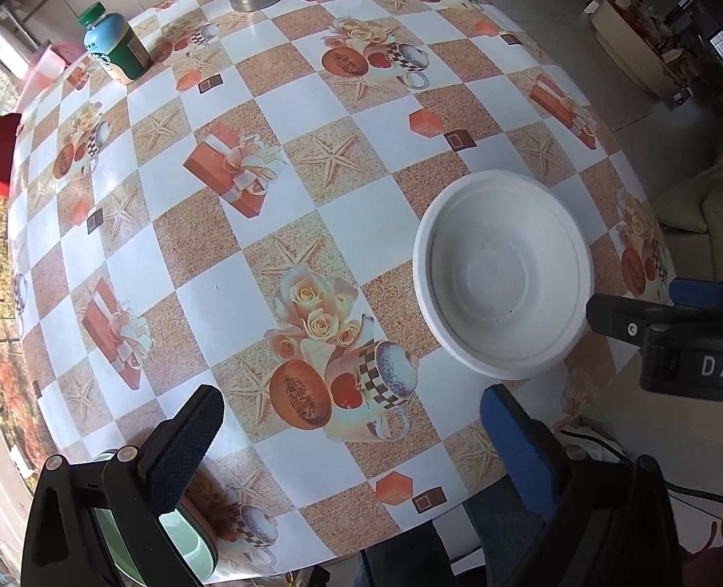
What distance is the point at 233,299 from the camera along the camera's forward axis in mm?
207

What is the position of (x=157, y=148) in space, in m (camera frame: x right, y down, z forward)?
(-0.186, -0.135, 0.214)

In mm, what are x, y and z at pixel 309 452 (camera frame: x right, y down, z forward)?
(-37, 115, 200)

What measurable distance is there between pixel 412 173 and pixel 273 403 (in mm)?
201

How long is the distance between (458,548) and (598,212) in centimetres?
106.4

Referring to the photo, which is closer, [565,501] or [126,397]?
[565,501]

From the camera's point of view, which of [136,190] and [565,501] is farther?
[136,190]

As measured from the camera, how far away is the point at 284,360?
206 millimetres

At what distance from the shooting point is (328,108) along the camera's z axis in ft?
0.740

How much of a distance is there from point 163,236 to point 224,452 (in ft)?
0.583

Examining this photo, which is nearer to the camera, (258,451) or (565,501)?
(565,501)

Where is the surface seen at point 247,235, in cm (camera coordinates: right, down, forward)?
(-8.3, -4.3, 21.3)

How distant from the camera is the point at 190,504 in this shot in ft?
0.575

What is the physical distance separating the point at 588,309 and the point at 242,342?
0.215m

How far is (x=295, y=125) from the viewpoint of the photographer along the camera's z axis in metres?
0.223

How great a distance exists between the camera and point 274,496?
0.636ft

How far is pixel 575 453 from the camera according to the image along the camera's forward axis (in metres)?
0.062

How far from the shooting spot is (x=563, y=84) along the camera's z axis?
9.40 inches

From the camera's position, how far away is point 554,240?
7.33 inches

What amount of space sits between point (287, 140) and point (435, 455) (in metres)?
0.271

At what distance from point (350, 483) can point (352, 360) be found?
0.096 m
